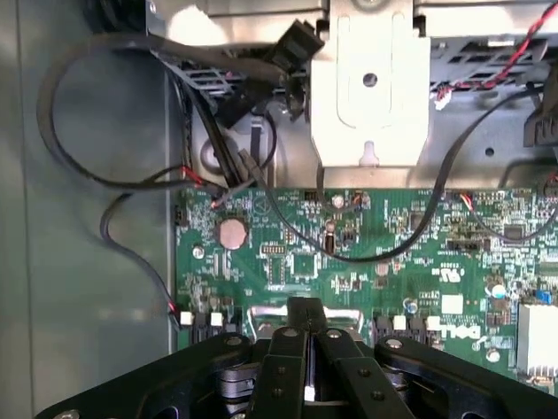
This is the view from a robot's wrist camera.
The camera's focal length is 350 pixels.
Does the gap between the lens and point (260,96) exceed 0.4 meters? No.
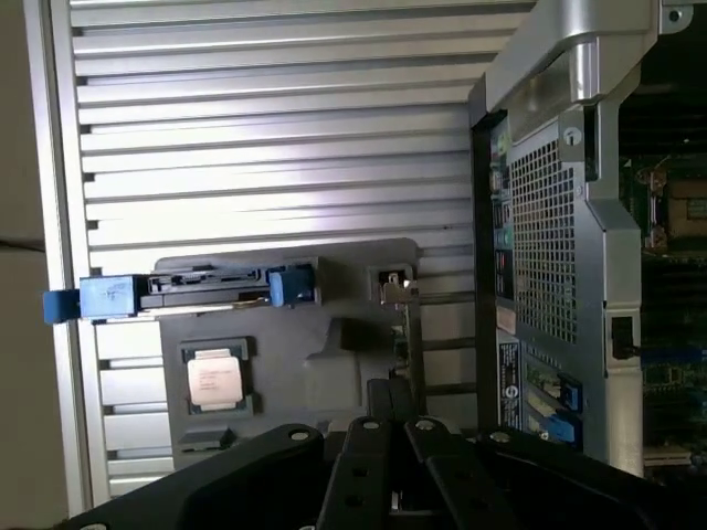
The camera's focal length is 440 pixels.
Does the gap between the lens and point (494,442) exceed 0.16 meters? No.
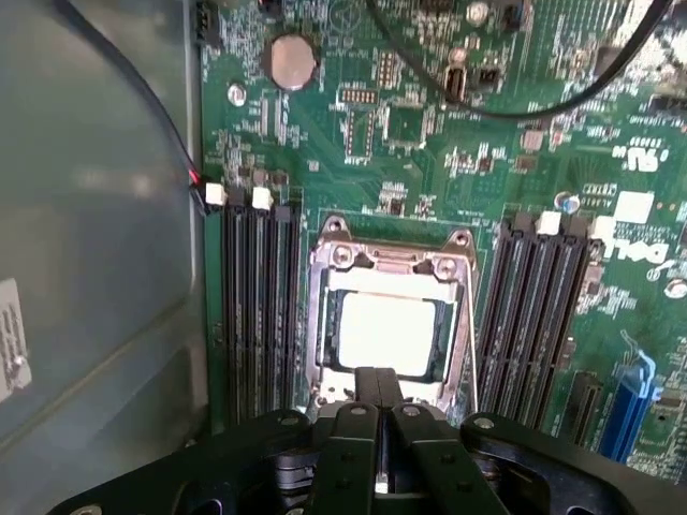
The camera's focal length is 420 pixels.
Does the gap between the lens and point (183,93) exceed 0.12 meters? Yes.
